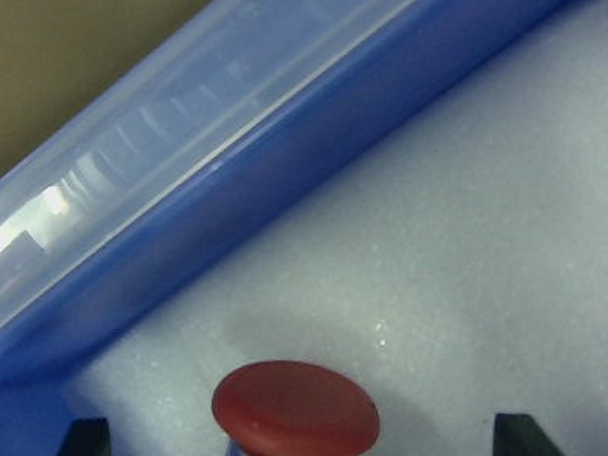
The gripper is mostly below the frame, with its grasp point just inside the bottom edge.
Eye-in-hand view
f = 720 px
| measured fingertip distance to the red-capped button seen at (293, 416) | 0.6 centimetres. |
